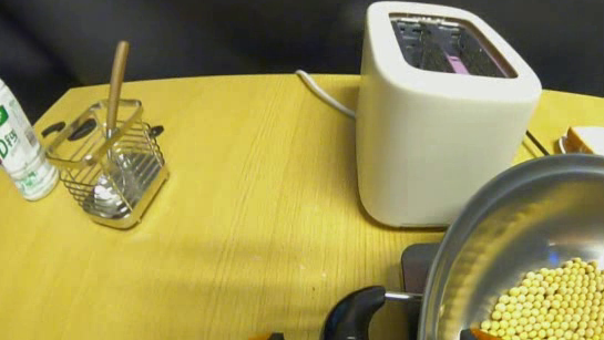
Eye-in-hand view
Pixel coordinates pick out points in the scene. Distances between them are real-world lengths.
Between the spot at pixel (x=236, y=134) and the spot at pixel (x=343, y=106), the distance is 0.148m.
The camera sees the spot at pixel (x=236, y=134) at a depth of 0.448m.
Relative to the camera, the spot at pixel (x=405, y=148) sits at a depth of 0.243m.
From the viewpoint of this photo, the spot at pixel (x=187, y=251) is 0.314m away.
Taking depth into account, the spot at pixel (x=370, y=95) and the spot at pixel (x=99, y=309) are 0.319m apart.
